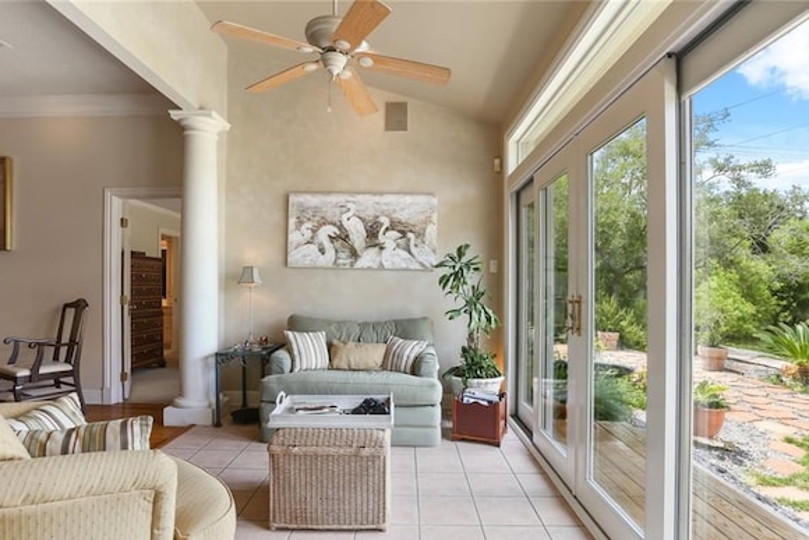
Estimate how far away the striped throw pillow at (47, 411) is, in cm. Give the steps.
Opposite edges: (9, 424), (80, 405)
True size ~ 27.8 cm
Size in the image = sqrt((80 - 9)**2 + (424 - 405)**2) = 73 px
Focal length ~ 460 px
Distance = focal length * true size / size in the image = 460 * 27.8 / 73 = 175.2 cm
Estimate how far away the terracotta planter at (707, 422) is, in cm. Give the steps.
Opposite edges: (693, 421), (724, 421)
True size ~ 11.0 cm
Size in the image = 724 - 693 = 31 px
Distance = focal length * true size / size in the image = 460 * 11.0 / 31 = 163.2 cm
